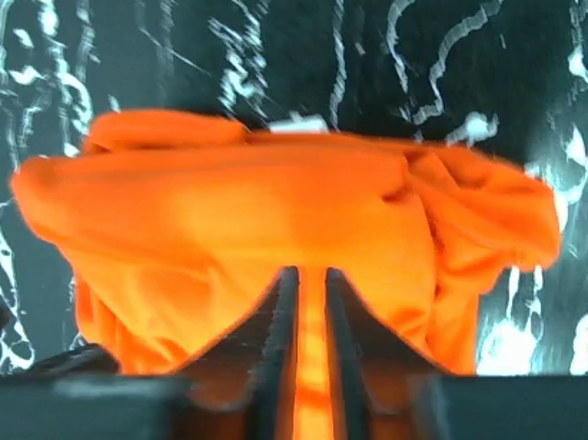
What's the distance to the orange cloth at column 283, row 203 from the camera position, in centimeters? Depth: 20.9 cm.
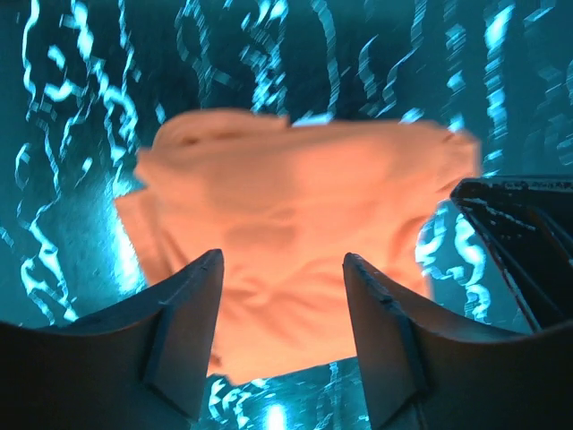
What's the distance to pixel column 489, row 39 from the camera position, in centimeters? Depth: 27.5 cm.
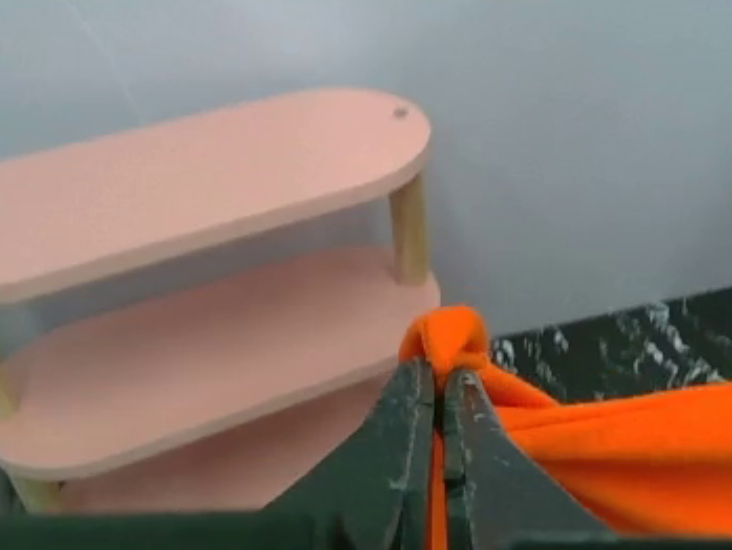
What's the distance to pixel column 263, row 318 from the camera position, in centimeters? Depth: 73.2 cm.
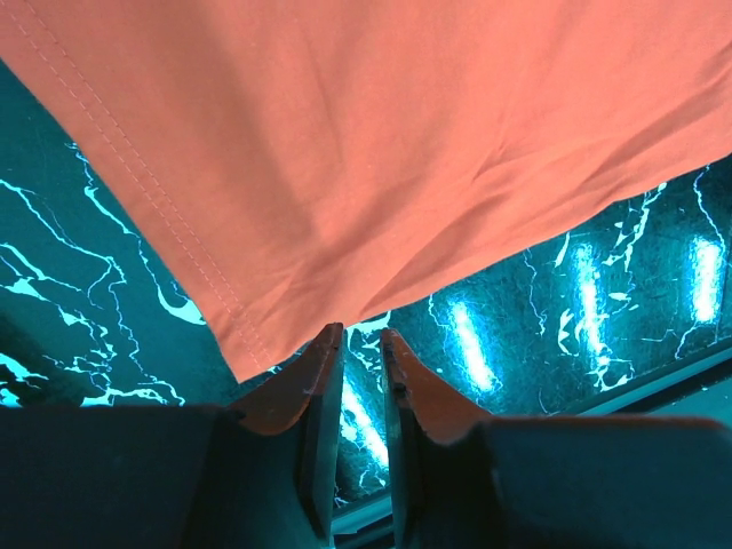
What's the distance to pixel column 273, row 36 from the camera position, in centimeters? Depth: 15.1 cm.
